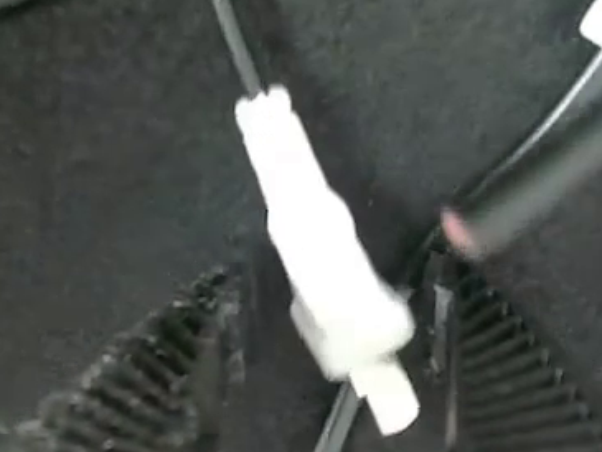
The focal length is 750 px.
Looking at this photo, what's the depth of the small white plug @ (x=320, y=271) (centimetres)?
10.6 cm
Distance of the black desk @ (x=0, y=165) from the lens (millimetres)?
119 mm
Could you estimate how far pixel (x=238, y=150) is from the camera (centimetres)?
11.7 cm
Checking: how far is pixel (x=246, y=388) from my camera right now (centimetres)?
13.7 cm
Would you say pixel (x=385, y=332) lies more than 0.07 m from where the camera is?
yep
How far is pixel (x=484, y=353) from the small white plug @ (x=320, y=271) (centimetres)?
2.5 cm
